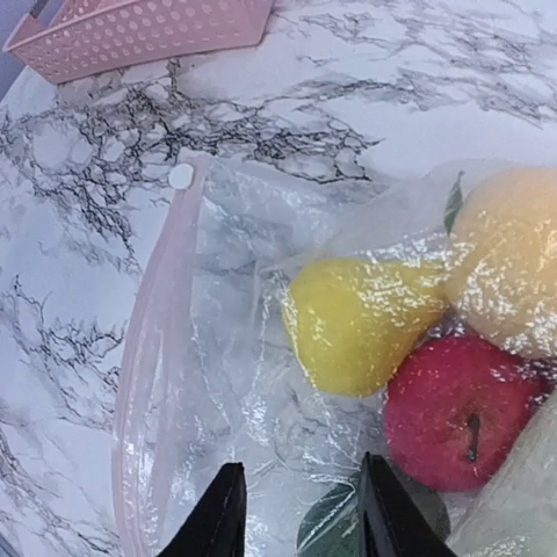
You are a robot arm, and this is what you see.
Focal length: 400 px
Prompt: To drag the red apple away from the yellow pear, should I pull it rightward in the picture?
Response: yes

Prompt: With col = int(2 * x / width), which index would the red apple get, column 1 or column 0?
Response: column 1

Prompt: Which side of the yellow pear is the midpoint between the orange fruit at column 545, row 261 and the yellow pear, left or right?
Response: right

